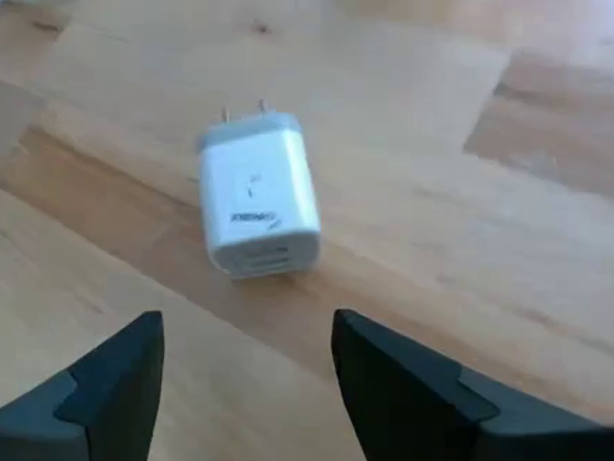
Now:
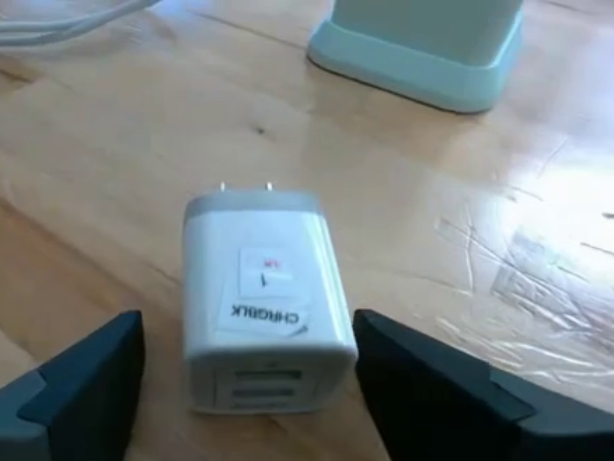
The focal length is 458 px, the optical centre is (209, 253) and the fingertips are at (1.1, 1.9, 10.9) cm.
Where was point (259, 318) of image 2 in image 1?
[249, 220]
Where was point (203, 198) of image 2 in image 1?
[207, 134]
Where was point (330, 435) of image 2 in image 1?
[322, 279]
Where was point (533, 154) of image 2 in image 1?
out of view
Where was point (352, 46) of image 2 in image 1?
out of view
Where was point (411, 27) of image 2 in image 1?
out of view
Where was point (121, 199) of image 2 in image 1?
[158, 128]
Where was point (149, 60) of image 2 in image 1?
out of view
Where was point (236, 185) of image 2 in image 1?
[237, 109]
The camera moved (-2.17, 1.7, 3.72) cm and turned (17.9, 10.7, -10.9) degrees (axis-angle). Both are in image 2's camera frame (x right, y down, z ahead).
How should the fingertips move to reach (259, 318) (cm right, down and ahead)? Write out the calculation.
Match in image 1: (249, 220)
Lens distortion: small
Corrected for the turn = (249, 220) rotated by (-17.9, -10.7, 10.9) degrees = (155, 365)
Disparity in x = 155 - 259 = -104 px
Pixels from centre = 155 - 209 = -54 px
Depth = (focal length * move right - pixels from centre * move ahead) / disparity = (458 * (-2.17) - (-54) * 3.72) / (-104) = (-993.86 - (-200.88)) / (-104) = -792.98 / (-104) = 7.6 cm
Right of the camera = (x - centre x) * depth / focal length = (259 - 209) * 7.6 / 458 = 0.8 cm
Down from the camera = (y - centre y) * depth / focal length = (318 - 253) * 7.6 / 458 = 1.1 cm
From the fingertips = (right, down, depth) - fingertips = (0.8, 1.1, 7.6) - (1.1, 1.9, 10.9) = (-0.3, -0.8, -3.3) cm
Between the fingers? no
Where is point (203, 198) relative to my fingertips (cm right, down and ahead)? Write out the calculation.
Match in image 1: (207, 134)
Lens distortion: small
Corrected for the turn = (207, 134) rotated by (-17.9, -10.7, 10.9) degrees = (130, 272)
Disparity in y = 272 - 198 = 74 px
Pixels from centre = 272 - 253 = 19 px
Depth = (focal length * move down - pixels from centre * move ahead) / disparity = (458 * 1.7 - 19 * 3.72) / 74 = (778.6 - 70.68) / 74 = 707.92 / 74 = 9.6 cm
Right of the camera = (x - centre x) * depth / focal length = (203 - 209) * 9.6 / 458 = -0.1 cm
Down from the camera = (y - centre y) * depth / focal length = (198 - 253) * 9.6 / 458 = -1.2 cm
From the fingertips = (right, down, depth) - fingertips = (-0.1, -1.2, 9.6) - (1.1, 1.9, 10.9) = (-1.2, -3.1, -1.3) cm
Between the fingers? no
